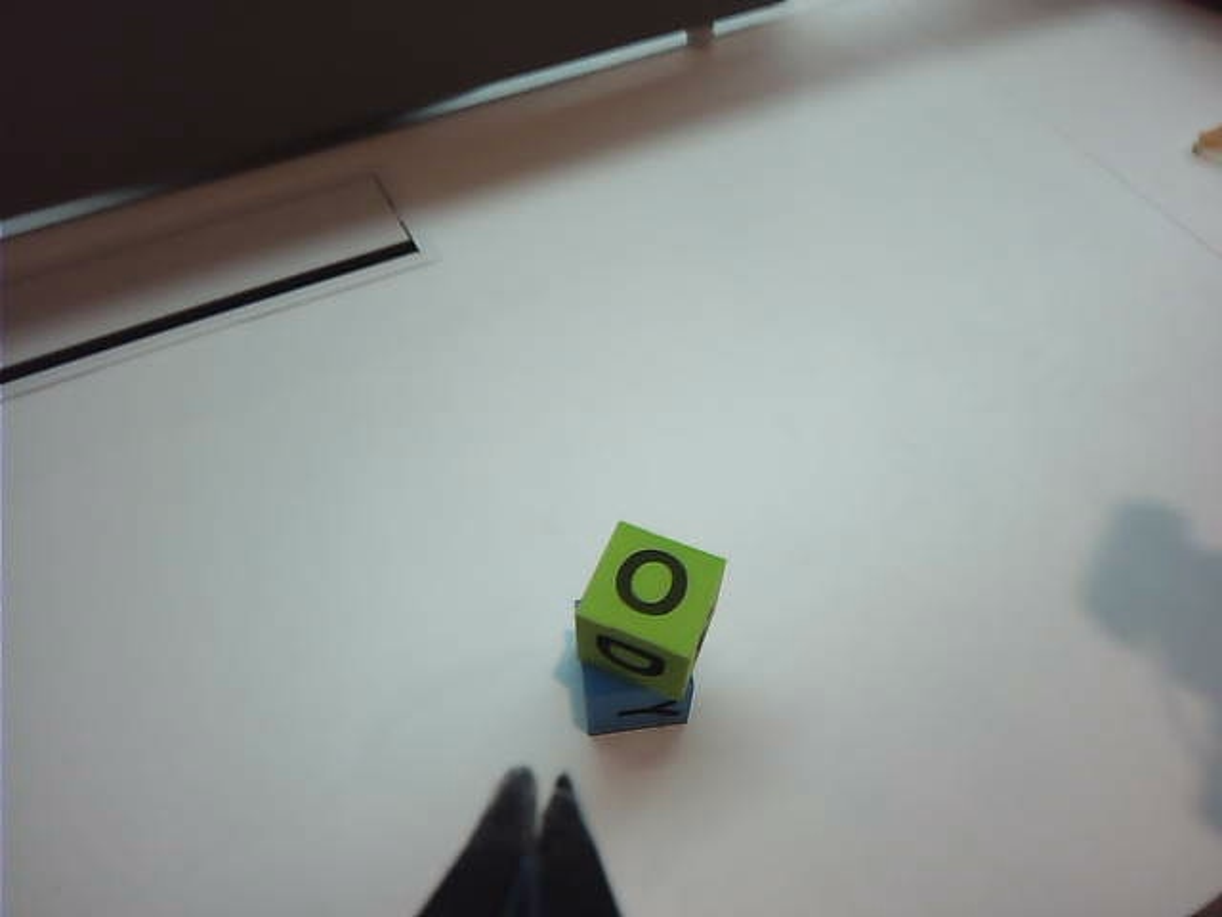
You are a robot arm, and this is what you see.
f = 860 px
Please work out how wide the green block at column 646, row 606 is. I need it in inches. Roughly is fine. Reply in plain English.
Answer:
In reality, the green block at column 646, row 606 is 2 inches wide.
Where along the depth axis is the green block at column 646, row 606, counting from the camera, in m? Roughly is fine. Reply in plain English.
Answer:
From the lens, the green block at column 646, row 606 is about 0.36 meters away.
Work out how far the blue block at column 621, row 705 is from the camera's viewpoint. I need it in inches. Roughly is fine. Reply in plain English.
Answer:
The blue block at column 621, row 705 appears at a camera distance of 16 inches.
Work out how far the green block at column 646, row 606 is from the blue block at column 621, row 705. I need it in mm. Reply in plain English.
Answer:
The distance from the green block at column 646, row 606 to the blue block at column 621, row 705 is 68 millimeters.
